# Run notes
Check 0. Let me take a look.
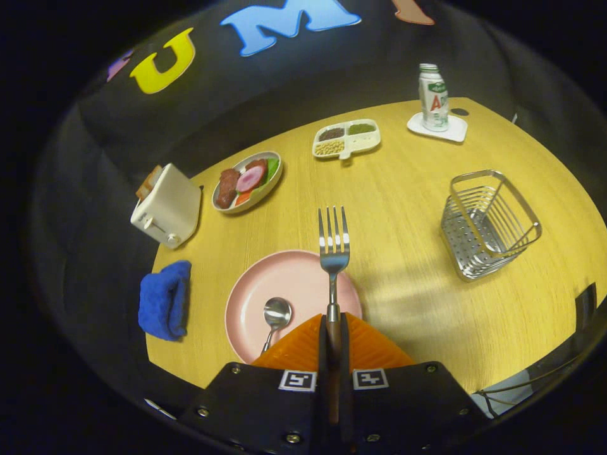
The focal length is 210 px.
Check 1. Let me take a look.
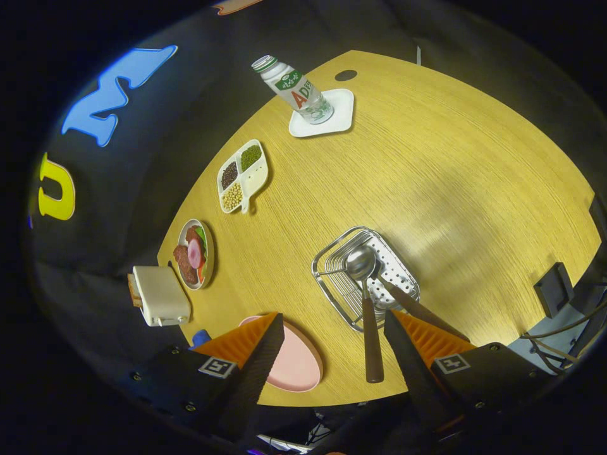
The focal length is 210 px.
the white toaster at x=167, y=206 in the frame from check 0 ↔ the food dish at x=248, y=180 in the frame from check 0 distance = 7.7 inches.
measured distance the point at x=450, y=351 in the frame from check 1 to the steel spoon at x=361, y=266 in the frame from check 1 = 7.1 inches.
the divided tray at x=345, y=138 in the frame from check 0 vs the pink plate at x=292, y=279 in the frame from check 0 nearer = The pink plate.
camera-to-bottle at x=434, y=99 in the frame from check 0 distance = 10.4 inches.
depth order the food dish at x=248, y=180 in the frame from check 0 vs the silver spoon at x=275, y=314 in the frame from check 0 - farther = The food dish.
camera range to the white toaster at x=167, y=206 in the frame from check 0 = 15.1 inches.
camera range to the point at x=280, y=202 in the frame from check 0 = 15.0 inches.
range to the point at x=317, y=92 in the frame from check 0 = 18.2 inches.
